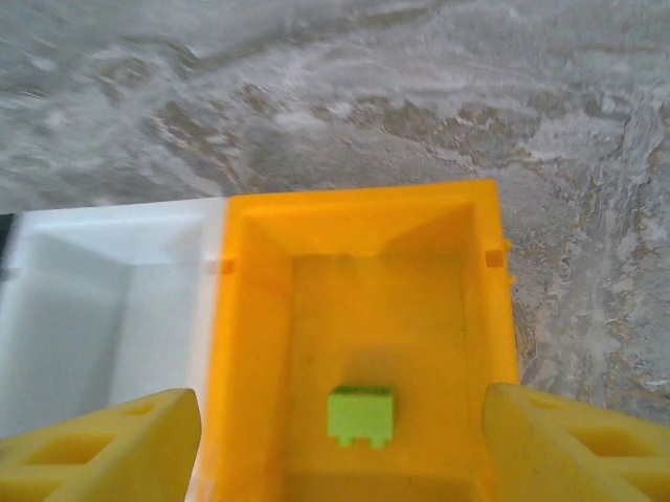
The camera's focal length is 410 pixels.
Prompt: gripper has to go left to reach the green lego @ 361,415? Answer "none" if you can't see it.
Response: no

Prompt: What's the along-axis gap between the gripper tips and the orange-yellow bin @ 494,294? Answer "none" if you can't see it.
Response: 6.4 cm

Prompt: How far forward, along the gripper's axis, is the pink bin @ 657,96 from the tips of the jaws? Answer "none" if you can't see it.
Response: none

